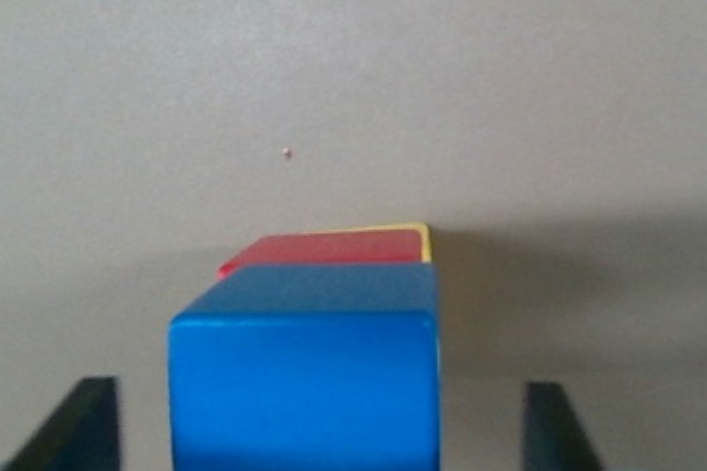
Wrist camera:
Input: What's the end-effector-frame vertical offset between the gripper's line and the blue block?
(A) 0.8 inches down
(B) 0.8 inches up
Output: (B) 0.8 inches up
